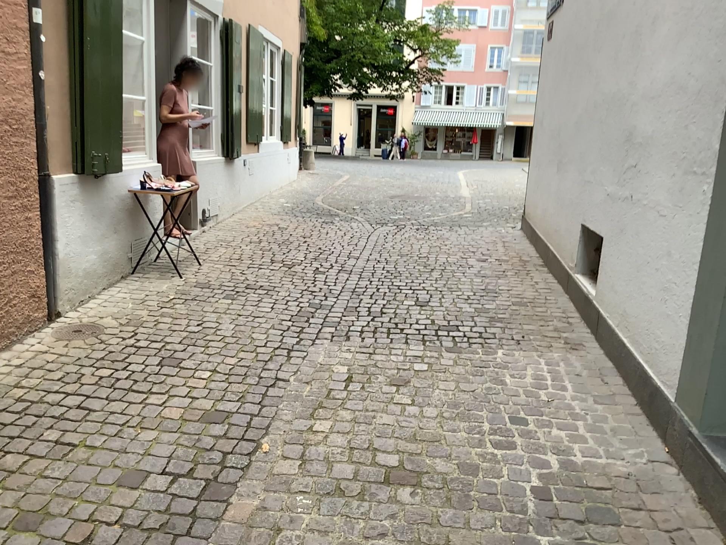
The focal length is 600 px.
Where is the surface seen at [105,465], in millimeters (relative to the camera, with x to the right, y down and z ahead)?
(-968, 739, 2311)

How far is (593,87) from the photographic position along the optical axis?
4.32m

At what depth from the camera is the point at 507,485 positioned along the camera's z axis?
2.27 metres

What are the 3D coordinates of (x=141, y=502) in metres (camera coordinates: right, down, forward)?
(-0.76, 0.81, 2.12)

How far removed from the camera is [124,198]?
4.48 m

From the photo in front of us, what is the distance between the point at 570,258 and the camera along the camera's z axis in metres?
4.73

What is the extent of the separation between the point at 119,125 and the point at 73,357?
5.56ft

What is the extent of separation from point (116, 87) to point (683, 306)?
3534 mm

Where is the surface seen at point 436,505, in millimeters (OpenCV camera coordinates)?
(283, 825, 2139)

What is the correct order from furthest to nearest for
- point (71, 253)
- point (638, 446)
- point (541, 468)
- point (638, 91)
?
point (71, 253) → point (638, 91) → point (638, 446) → point (541, 468)

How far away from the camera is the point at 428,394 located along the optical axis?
2969 mm

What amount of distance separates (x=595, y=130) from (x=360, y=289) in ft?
6.69

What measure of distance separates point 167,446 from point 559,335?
2.50 meters

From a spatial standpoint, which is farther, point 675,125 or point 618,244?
point 618,244

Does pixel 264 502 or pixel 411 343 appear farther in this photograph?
pixel 411 343

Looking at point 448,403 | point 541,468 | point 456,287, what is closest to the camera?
point 541,468

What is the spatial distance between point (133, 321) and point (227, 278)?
3.67ft

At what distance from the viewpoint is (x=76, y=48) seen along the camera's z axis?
3.71 metres

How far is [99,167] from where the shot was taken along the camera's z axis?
401cm

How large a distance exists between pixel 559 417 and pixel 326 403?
108 cm

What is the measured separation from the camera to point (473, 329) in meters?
3.92

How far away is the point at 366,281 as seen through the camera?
494 centimetres

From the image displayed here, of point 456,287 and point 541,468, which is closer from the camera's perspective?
point 541,468
